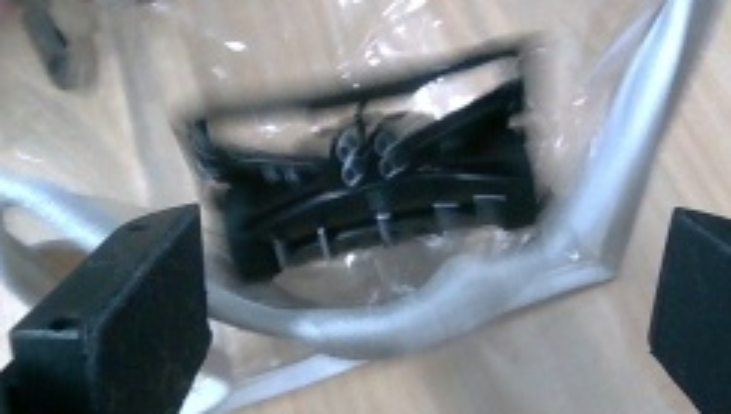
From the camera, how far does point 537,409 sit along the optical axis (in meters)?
0.272

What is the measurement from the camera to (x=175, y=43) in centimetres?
36.2

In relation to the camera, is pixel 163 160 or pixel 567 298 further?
pixel 163 160

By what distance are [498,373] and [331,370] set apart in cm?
7.2

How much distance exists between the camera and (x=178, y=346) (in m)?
0.086

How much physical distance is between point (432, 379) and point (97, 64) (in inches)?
9.64

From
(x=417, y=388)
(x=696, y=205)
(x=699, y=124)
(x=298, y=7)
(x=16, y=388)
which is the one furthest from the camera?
(x=298, y=7)

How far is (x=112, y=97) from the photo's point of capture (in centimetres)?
34.7

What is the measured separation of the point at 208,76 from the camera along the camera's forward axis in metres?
0.352

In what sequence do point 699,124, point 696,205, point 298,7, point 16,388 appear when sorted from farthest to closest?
point 298,7 > point 699,124 > point 696,205 > point 16,388

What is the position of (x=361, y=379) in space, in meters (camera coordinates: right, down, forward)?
(-0.002, 0.074, 0.278)

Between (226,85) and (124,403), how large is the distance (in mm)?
294

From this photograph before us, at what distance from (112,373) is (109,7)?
354mm

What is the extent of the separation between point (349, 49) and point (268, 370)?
0.178 meters

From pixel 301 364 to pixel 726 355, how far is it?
0.714ft

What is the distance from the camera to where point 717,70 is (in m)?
0.350

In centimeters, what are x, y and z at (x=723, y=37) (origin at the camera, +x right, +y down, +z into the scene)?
(19.7, -9.3, 35.9)

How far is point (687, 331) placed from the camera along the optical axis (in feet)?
0.296

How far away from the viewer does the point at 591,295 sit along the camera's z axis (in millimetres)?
294

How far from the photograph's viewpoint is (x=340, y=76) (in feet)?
1.153

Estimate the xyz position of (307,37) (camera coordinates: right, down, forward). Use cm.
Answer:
(-3.3, -9.4, 36.3)

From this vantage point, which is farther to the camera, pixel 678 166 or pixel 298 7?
pixel 298 7

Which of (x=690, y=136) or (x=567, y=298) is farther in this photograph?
(x=690, y=136)
